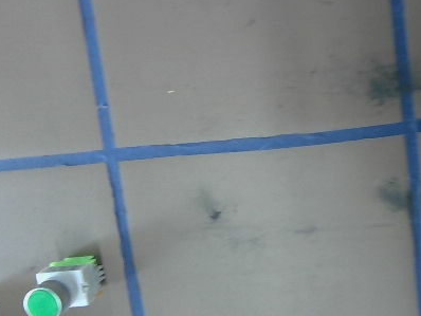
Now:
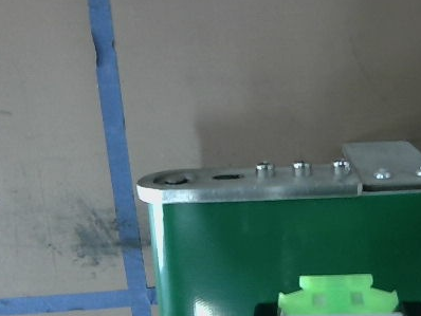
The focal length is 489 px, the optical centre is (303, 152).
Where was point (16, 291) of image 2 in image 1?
[328, 126]
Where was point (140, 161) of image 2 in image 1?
[413, 29]
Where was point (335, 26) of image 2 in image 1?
out of view
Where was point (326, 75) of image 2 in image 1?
out of view
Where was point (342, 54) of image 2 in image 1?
out of view
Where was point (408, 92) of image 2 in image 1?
out of view
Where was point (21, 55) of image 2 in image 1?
out of view
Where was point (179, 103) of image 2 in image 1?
out of view
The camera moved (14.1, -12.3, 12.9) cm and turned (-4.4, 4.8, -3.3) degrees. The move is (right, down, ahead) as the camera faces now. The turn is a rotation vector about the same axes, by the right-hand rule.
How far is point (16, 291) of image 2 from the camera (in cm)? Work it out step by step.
Same point in image 1: (328, 126)
Lens distortion: small
Without the rotation = (328, 126) rotated by (4.4, -4.8, 3.3) degrees = (290, 88)
Parallax in x = 290 - 16 = 274 px
Pixels from centre = 290 - 303 = -13 px
Depth = (focal length * move right - pixels from centre * move ahead) / parallax = (489 * 14.1 - (-13) * 12.9) / 274 = (6894.9 - (-167.7)) / 274 = 7062.6 / 274 = 25.8 cm
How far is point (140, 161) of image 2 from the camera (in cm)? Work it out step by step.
Same point in image 1: (413, 29)
Lens distortion: small
Without the rotation = (413, 29) rotated by (4.4, -4.8, 3.3) degrees = (381, -4)
Parallax in x = 381 - 140 = 241 px
Pixels from centre = 381 - 303 = 78 px
Depth = (focal length * move right - pixels from centre * move ahead) / parallax = (489 * 14.1 - 78 * 12.9) / 241 = (6894.9 - 1006.2) / 241 = 5888.7 / 241 = 24.4 cm
